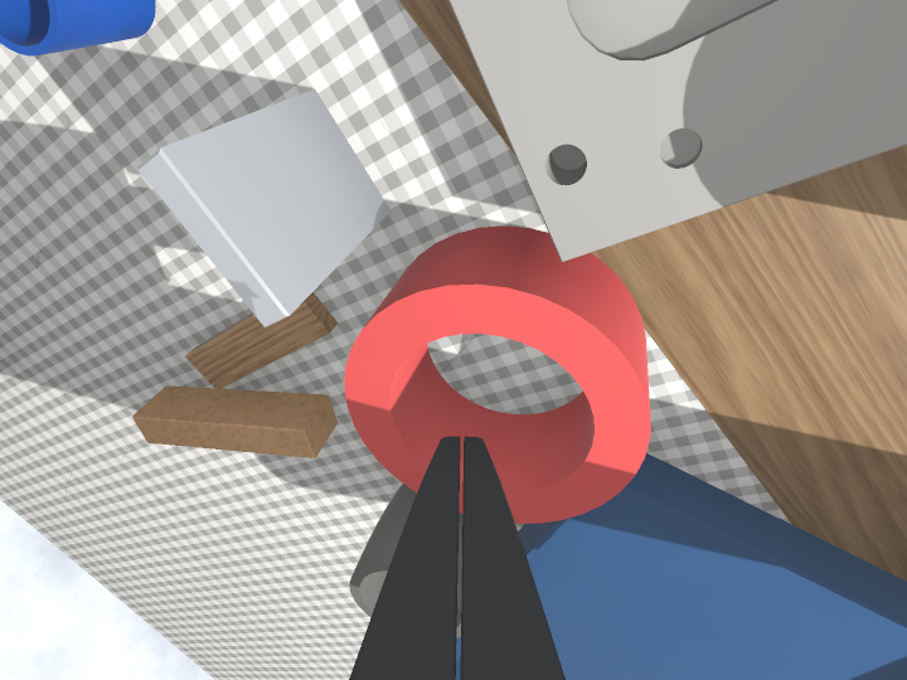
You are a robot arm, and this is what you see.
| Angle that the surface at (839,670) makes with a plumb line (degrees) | 90 |
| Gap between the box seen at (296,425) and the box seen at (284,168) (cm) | 10.3 |
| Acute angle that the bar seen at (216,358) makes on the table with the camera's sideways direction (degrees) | 34 |
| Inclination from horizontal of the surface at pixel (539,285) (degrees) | 90 |
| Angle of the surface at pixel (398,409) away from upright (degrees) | 0 |
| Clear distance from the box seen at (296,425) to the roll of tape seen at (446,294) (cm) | 4.7 |
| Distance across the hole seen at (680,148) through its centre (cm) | 1.0 |
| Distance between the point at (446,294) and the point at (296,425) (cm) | 13.0 |
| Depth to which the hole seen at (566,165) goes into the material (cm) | 1.5 |
